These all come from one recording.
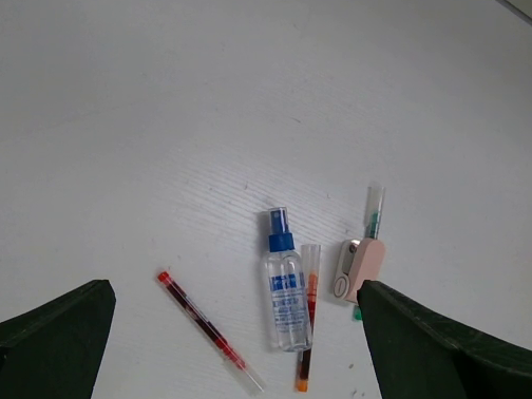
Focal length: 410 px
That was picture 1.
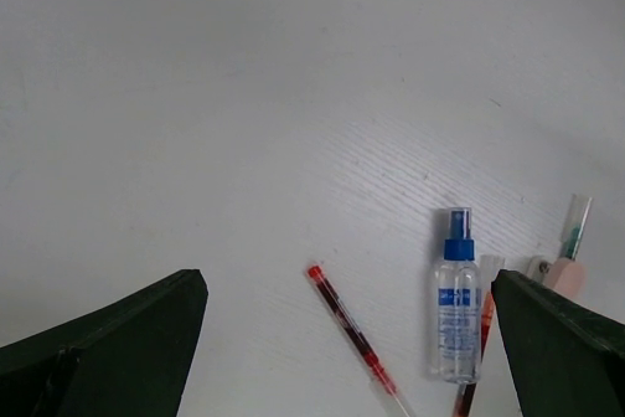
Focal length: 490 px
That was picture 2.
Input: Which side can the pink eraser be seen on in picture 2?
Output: right
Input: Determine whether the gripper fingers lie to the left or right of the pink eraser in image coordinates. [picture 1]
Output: left
